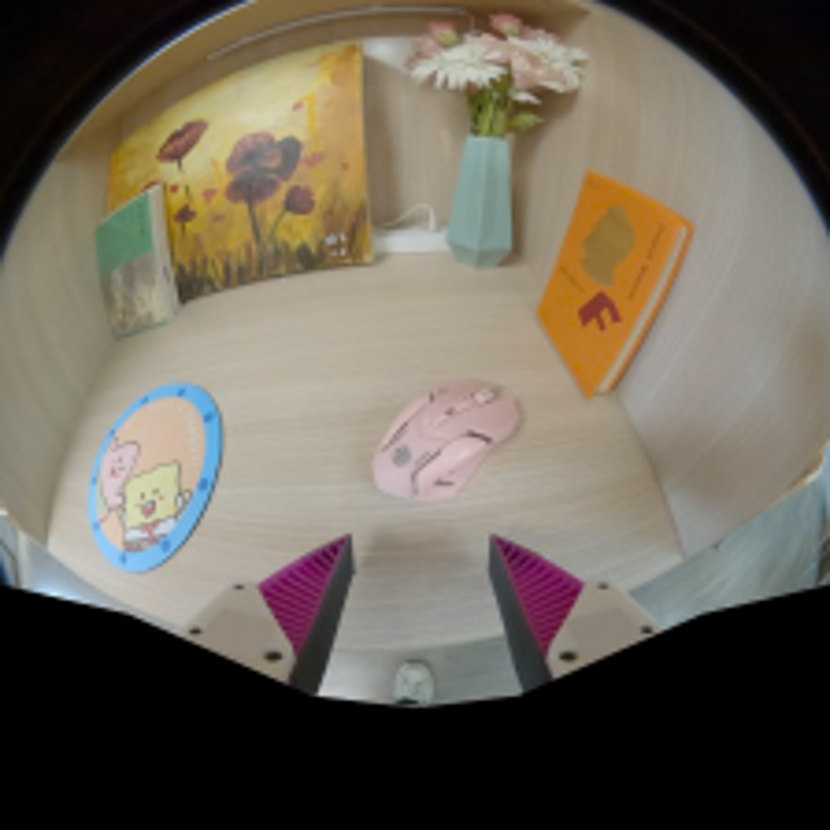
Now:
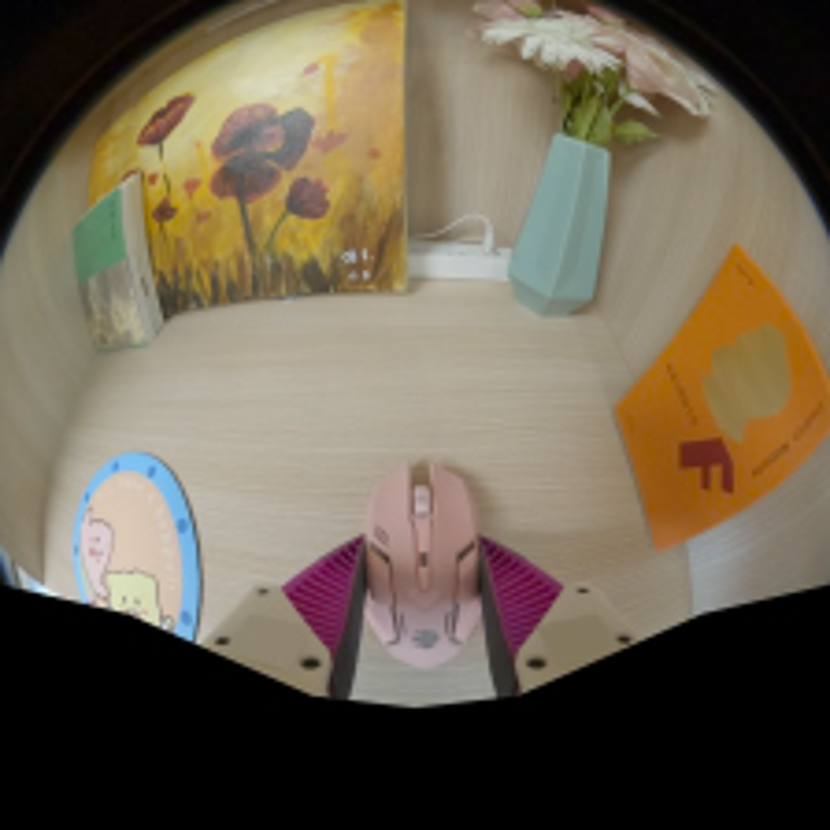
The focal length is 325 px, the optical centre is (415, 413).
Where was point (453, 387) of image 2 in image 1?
[411, 311]
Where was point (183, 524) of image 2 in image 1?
[210, 416]
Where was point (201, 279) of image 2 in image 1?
[216, 266]
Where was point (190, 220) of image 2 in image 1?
[208, 220]
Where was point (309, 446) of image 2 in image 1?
[310, 352]
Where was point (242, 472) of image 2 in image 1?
[260, 374]
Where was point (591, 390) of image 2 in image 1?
[516, 307]
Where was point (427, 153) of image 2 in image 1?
[383, 164]
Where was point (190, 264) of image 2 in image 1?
[207, 255]
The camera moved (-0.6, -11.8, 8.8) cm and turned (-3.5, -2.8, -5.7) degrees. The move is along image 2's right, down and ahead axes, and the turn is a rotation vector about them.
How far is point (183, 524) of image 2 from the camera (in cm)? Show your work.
Match in image 1: (210, 416)
Lens distortion: too large to triangulate
Depth ≈ 18.8 cm
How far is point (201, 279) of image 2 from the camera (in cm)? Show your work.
Match in image 1: (216, 266)
Lens distortion: too large to triangulate
Depth ≈ 30.2 cm
